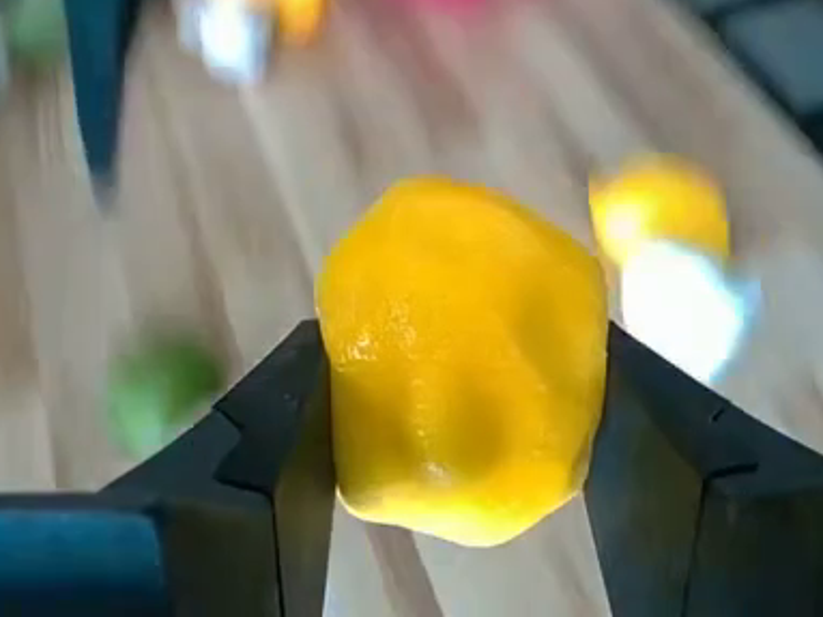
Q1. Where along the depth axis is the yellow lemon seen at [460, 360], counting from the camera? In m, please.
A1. 0.087 m

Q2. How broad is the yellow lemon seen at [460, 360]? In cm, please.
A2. 3.6 cm

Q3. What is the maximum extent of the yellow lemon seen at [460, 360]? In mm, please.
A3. 50 mm

